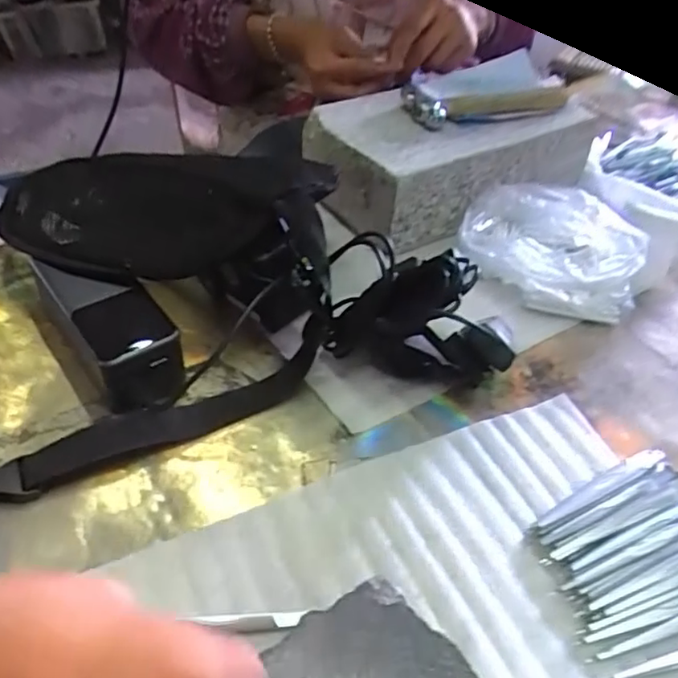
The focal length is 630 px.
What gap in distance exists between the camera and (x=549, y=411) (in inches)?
16.61

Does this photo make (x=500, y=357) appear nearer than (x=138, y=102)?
Yes

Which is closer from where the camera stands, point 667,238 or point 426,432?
point 426,432

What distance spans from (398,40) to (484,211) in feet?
0.718

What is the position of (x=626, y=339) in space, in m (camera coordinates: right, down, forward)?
(0.221, 0.000, 0.485)

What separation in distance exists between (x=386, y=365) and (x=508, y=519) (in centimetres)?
13.0

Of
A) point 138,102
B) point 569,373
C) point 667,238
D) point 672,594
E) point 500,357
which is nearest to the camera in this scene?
point 672,594

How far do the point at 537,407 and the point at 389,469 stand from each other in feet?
0.382

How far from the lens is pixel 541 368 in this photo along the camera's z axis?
0.454m

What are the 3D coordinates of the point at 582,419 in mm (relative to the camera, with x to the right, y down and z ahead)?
(162, 54, 420)

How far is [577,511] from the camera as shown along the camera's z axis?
14.21 inches

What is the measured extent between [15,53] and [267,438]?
98.67 inches

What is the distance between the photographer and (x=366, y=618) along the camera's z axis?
10.28 inches

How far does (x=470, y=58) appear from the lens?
68.9 cm

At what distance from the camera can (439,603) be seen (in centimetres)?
32.3

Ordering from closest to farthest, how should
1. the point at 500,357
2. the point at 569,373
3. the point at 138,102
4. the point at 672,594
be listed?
1. the point at 672,594
2. the point at 500,357
3. the point at 569,373
4. the point at 138,102

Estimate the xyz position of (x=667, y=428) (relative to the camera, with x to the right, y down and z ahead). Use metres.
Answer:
(0.220, 0.060, 0.421)

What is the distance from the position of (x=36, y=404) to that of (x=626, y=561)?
0.365m

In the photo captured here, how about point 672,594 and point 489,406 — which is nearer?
point 672,594

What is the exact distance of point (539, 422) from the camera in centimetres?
41.5

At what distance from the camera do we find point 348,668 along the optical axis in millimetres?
246

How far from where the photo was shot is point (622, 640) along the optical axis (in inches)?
12.32

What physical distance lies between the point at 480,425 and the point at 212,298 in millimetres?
222
